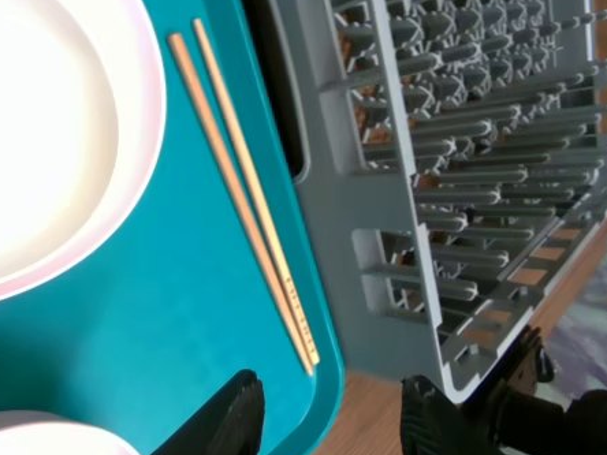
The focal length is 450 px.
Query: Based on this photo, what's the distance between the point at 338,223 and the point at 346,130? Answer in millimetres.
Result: 59 mm
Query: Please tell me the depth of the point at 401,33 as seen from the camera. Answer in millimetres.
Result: 348 mm
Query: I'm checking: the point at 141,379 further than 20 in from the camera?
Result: No
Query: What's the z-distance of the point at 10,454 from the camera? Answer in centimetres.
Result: 17.6 cm
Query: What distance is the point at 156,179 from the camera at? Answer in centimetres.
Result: 24.8 cm
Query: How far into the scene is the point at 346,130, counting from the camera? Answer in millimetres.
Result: 261 mm
